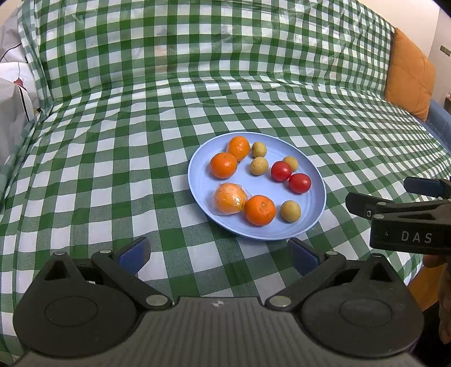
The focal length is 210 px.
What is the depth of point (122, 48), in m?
0.42
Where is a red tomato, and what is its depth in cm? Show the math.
Position in the image: (281, 170)
Edge pixels: (273, 164), (288, 178)
Size in the image = sqrt((288 - 273)**2 + (178 - 164)**2) = 21 px
True size ~ 3.1 cm
Distance = focal length * true size / size in the image = 210 * 3.1 / 21 = 31.0 cm
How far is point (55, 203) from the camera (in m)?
0.24
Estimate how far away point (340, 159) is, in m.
0.39
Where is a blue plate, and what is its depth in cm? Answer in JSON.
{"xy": [202, 182], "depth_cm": 29.8}
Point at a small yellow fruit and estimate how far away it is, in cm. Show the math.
Position in the image: (290, 211)
Edge pixels: (283, 218), (297, 204)
Size in the image = sqrt((297 - 283)**2 + (218 - 204)**2) = 20 px
True size ~ 2.6 cm
Distance = focal length * true size / size in the image = 210 * 2.6 / 20 = 27.3 cm
